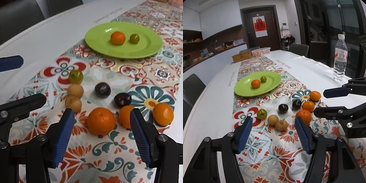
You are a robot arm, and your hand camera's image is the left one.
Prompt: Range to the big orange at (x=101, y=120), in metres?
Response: 0.174 metres

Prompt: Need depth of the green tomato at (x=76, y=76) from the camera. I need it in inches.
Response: 9.9 inches

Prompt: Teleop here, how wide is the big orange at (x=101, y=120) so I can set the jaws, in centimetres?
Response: 3.9 centimetres

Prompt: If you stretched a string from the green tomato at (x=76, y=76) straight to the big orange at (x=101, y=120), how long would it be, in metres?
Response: 0.107 metres

